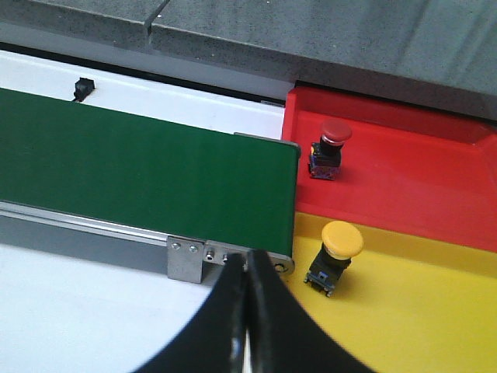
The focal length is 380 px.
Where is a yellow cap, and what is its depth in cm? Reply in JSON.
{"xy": [342, 238], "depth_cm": 34.3}
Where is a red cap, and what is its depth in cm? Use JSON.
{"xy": [335, 131], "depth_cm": 45.3}
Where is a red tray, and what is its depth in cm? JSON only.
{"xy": [418, 175], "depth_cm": 53.3}
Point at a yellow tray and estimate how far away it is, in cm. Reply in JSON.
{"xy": [411, 307], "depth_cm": 38.9}
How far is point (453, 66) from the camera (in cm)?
57.6
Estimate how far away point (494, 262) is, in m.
0.417
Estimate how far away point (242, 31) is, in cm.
56.3
